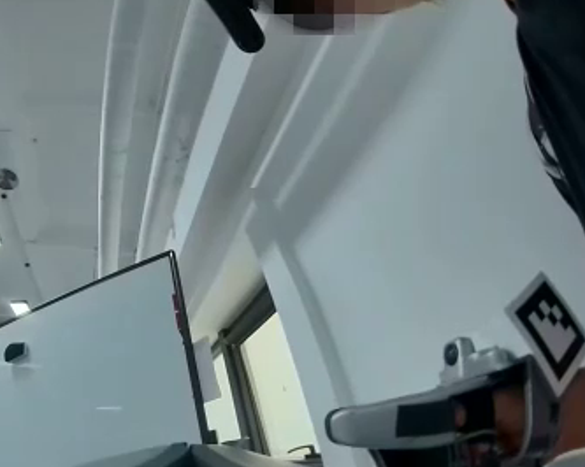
The 3D distance between the surface at (174, 104) and the surface at (151, 192) comes to 34.5 centimeters.
The camera is separated from the surface at (88, 241) by 226.9 centimeters.
Relative to the camera, the surface at (192, 223) sits at a depth of 114.7 centimeters.
Ranking the surface at (132, 445) and the surface at (151, 192) by depth, the farther comes out as the surface at (151, 192).
